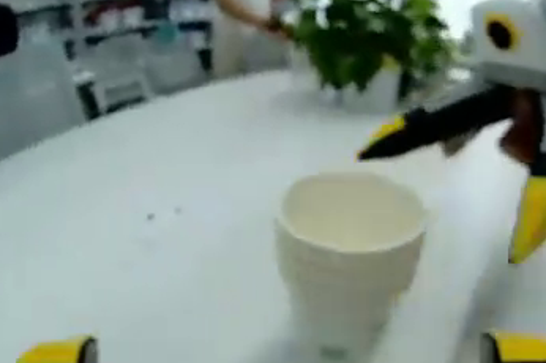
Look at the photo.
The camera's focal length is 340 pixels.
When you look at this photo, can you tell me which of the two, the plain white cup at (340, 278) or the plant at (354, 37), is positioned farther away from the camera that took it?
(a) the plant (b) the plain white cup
a
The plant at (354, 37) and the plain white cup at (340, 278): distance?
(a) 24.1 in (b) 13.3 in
a
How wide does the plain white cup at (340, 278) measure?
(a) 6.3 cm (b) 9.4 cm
a
